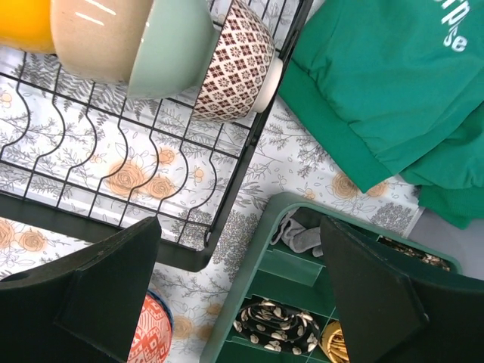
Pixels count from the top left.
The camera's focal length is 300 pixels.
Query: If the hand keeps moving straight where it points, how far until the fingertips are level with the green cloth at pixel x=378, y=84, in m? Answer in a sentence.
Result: Projected onto the approach axis, the distance from the fingertips to the green cloth at pixel x=378, y=84 comes to 0.187 m.
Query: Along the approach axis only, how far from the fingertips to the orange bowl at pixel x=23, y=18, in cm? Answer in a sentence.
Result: In the gripper's forward direction, the gap from the tips to the orange bowl at pixel x=23, y=18 measures 15.4 cm.
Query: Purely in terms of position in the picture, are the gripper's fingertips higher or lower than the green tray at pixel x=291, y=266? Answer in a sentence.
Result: The gripper's fingertips are higher in the picture.
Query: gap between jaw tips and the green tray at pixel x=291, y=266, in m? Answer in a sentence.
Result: The gap from the gripper tips to the green tray at pixel x=291, y=266 is around 0.281 m.
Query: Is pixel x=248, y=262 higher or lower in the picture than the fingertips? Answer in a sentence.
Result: In the picture, pixel x=248, y=262 appears lower than the fingertips.
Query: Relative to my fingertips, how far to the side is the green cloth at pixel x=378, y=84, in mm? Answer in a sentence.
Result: Compared with the fingertips, the green cloth at pixel x=378, y=84 sits off to the side by 137 mm right.
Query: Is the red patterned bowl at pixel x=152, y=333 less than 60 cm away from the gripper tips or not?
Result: Yes
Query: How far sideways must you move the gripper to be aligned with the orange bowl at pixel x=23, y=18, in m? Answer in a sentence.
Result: Laterally, the orange bowl at pixel x=23, y=18 lies away from the gripper tips by 0.163 m left.
